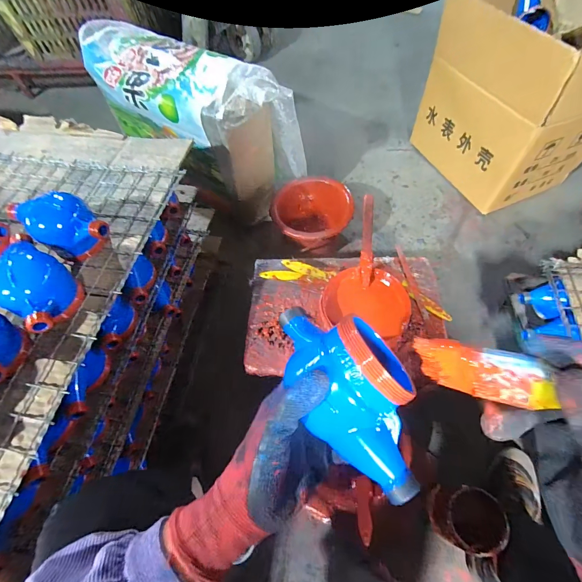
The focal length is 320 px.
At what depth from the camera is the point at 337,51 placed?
1574mm

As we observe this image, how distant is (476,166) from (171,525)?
1.07 metres

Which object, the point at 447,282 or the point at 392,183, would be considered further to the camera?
the point at 392,183

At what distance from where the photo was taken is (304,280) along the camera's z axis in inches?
27.53

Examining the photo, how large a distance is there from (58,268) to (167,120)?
0.53 metres

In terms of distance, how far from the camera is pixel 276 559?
1.979 feet

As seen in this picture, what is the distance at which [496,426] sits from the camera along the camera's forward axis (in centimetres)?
19.0

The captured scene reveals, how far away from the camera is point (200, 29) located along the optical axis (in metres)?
1.40

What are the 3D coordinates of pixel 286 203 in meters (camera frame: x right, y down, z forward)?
(-0.013, -0.242, 0.887)

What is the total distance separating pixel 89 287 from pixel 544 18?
1.27m

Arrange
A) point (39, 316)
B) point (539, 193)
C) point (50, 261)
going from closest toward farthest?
point (39, 316)
point (50, 261)
point (539, 193)

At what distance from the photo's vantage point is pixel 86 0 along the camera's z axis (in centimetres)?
130.1

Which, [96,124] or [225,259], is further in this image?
[96,124]

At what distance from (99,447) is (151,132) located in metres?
0.85

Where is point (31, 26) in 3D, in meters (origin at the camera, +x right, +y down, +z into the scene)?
(-1.159, -1.183, 1.434)

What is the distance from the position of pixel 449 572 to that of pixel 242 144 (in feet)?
3.19

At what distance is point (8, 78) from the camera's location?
1853 mm

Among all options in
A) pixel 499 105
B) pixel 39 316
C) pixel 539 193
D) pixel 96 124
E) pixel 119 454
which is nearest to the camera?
pixel 39 316

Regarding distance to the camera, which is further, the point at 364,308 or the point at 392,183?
the point at 392,183

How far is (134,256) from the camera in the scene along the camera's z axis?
496 millimetres

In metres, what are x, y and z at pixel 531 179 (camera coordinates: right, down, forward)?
(0.670, -0.311, 0.893)

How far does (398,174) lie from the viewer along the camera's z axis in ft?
3.59

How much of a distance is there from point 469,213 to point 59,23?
1.82 metres
